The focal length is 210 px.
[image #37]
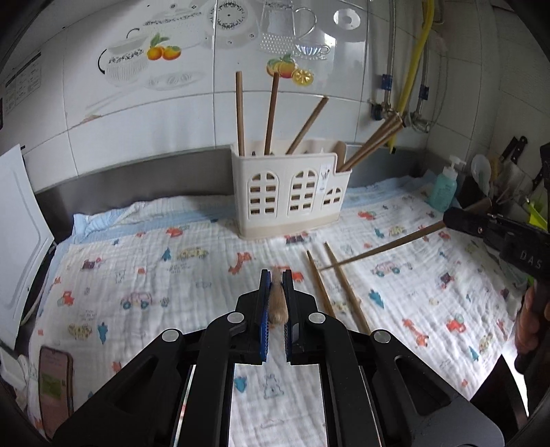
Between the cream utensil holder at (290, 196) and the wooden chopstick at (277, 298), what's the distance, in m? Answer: 0.215 meters.
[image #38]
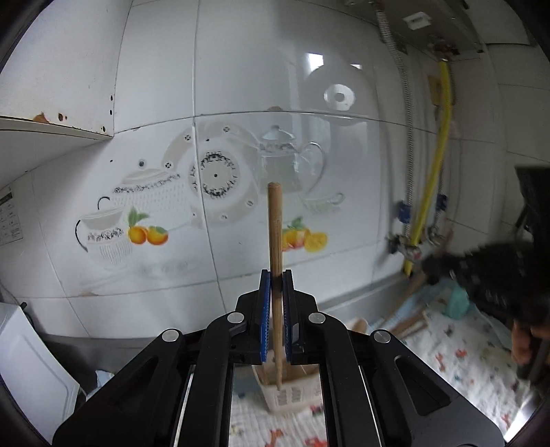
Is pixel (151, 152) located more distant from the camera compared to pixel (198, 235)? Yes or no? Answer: No.
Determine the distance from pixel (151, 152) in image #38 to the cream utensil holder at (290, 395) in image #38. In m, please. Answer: 0.403 meters.
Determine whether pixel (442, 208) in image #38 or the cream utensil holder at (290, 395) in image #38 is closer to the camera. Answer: The cream utensil holder at (290, 395) in image #38.
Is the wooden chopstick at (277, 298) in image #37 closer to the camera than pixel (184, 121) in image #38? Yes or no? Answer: Yes.
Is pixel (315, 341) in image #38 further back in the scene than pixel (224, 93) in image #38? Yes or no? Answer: No.
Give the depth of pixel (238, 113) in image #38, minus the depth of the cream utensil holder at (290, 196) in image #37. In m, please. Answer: -0.050 meters.
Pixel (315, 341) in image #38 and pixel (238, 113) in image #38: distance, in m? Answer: 0.288 meters.
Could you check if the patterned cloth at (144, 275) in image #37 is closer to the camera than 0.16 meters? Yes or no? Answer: No.
